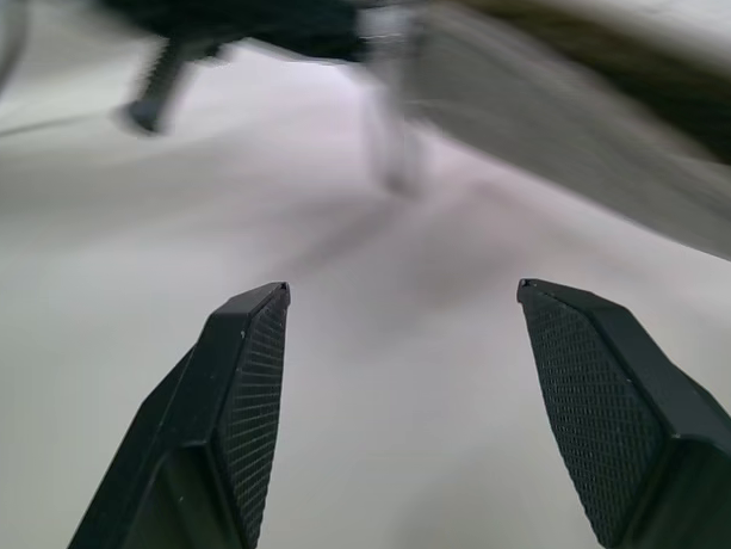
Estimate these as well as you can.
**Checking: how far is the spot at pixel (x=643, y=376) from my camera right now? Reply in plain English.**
Its depth is about 0.06 m.

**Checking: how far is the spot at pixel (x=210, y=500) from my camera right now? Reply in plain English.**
Its depth is about 0.06 m.

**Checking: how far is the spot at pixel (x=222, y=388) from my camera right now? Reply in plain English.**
Its depth is about 0.06 m.

